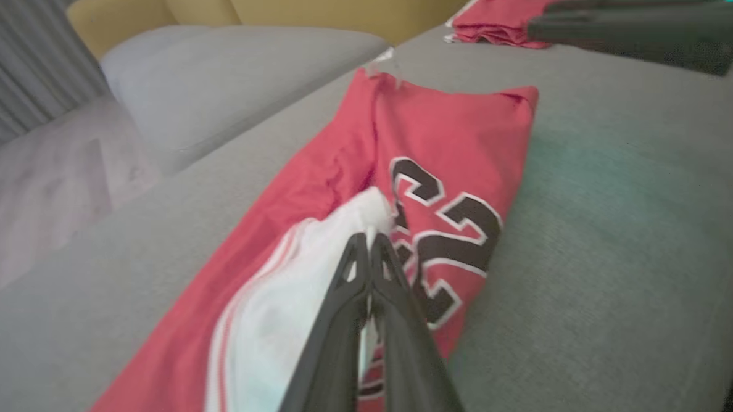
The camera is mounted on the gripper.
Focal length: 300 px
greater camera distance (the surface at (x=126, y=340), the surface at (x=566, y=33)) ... The surface at (x=126, y=340)
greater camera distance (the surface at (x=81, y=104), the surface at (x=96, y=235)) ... The surface at (x=81, y=104)
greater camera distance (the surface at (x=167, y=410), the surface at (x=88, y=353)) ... The surface at (x=88, y=353)
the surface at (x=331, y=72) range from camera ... 62 centimetres
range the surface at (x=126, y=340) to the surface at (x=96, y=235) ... 17 centimetres
